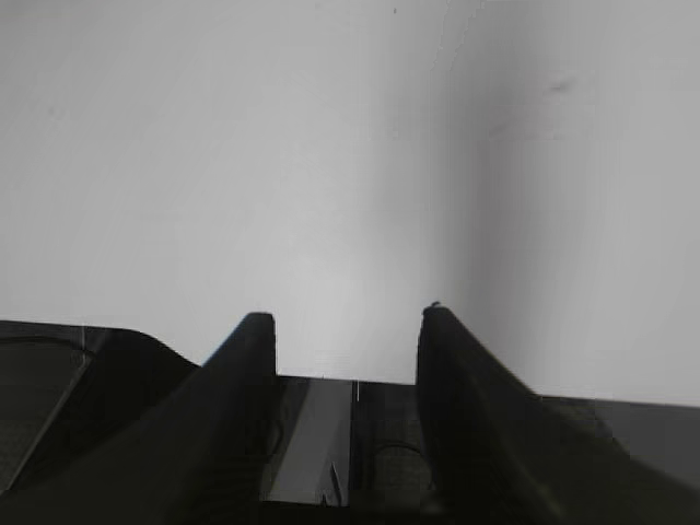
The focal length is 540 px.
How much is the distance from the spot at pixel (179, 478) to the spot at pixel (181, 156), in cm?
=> 27.4 centimetres.
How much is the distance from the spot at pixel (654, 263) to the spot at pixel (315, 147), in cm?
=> 19.9 centimetres.
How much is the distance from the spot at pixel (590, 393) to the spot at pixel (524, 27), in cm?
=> 21.0 centimetres.
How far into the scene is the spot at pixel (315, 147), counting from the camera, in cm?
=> 30.3 centimetres.
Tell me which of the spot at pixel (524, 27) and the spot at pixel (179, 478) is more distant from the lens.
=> The spot at pixel (524, 27).
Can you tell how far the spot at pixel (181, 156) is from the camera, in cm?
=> 31.3 centimetres.
